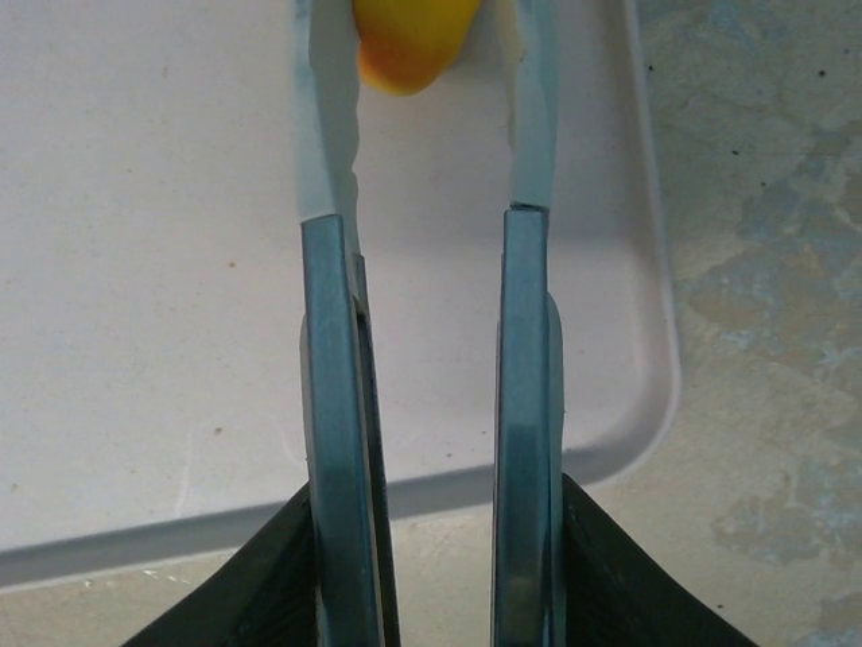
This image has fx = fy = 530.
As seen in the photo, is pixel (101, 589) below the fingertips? Yes.
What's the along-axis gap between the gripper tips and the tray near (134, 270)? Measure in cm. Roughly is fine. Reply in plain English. 8 centimetres along the approach axis.
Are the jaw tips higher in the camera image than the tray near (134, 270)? No.
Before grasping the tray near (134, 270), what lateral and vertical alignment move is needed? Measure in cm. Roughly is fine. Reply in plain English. I'd say 10 centimetres left and 1 centimetre up.
